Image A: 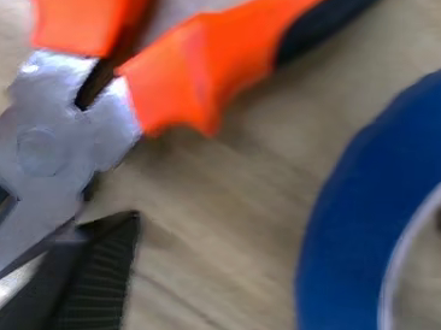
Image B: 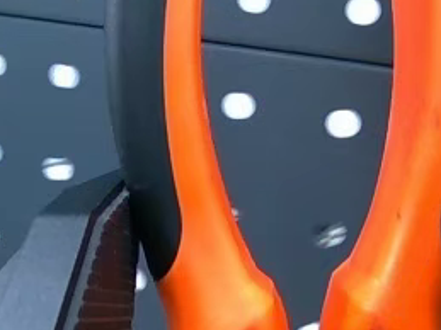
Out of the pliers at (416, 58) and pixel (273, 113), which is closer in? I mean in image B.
The pliers at (416, 58).
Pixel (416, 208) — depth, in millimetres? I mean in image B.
82 mm.
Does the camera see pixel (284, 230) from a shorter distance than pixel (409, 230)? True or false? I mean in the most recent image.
False.
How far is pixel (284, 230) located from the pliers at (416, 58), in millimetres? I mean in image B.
73 mm.
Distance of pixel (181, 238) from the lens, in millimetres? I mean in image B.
83 mm.
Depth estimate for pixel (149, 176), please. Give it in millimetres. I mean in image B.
82 mm.
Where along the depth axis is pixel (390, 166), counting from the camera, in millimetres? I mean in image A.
95 mm.
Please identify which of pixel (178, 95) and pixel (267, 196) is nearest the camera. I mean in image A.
Pixel (178, 95).
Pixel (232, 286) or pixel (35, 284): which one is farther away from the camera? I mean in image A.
Pixel (232, 286).
